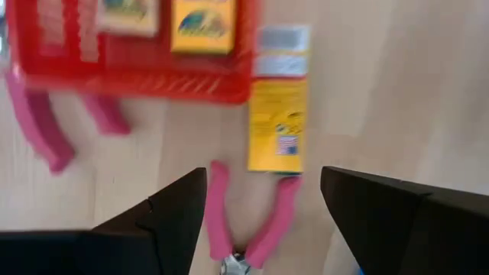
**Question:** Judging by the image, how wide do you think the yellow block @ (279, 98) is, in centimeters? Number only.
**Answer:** 3.4

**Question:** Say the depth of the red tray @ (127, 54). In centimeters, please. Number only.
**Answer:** 15.6

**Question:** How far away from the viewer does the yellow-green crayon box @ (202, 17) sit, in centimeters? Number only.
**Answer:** 14.1

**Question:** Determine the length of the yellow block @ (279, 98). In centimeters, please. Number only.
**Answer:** 6.0

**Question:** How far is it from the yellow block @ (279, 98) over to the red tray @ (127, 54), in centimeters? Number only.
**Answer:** 10.0

